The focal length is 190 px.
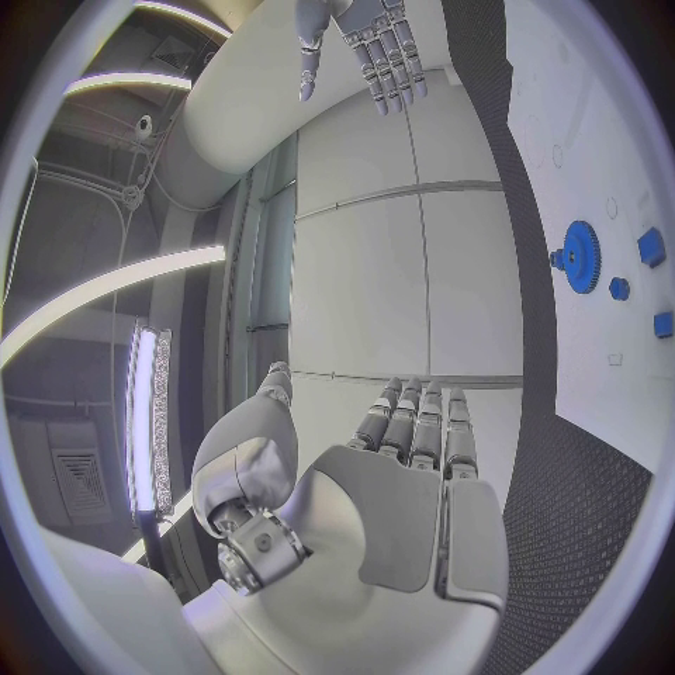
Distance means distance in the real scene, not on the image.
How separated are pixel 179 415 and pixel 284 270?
1.328 meters

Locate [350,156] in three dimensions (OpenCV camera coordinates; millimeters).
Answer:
(66, -953, 1036)

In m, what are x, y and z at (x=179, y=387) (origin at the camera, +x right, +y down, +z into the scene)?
(-1.281, 0.309, 1.182)

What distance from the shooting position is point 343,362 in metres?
0.987

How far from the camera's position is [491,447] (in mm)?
648

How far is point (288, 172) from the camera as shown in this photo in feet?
5.551

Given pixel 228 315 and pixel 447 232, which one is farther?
pixel 228 315

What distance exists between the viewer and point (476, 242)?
2.380ft

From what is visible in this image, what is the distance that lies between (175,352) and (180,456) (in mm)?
678

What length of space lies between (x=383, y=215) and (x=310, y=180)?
625mm

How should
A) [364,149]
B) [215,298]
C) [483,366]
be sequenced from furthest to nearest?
[215,298] > [364,149] > [483,366]

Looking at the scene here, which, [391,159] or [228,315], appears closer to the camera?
[391,159]

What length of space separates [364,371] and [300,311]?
1.586 ft

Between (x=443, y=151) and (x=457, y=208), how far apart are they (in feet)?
1.075

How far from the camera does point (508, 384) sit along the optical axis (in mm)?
639

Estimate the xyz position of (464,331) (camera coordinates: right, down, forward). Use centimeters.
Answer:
(54.9, -2.7, 74.3)

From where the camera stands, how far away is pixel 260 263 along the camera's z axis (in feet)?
5.610

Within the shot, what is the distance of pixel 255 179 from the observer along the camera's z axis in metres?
1.666

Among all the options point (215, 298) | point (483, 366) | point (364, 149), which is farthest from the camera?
point (215, 298)

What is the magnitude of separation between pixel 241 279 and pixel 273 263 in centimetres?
31.8

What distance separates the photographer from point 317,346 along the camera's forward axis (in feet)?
3.474

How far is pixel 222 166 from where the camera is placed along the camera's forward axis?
1.041 m

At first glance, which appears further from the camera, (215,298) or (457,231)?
(215,298)
